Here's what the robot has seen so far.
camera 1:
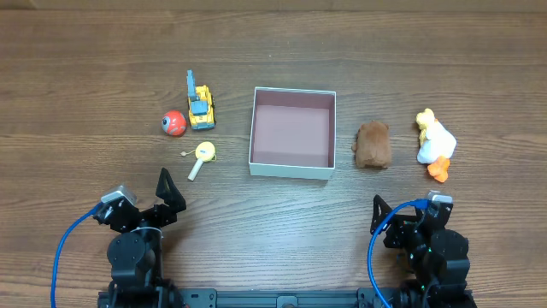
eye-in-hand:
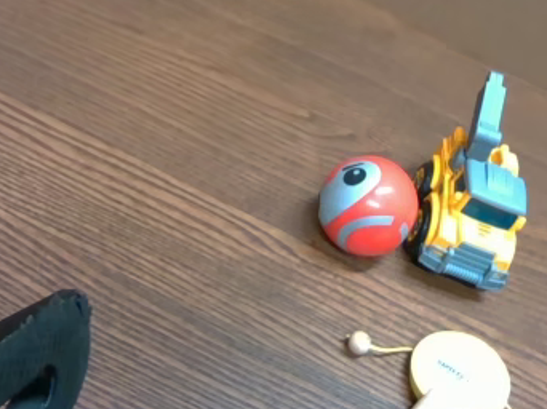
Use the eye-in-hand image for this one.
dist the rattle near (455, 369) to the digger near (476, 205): 90 millimeters
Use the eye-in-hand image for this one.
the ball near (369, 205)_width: 56 millimeters
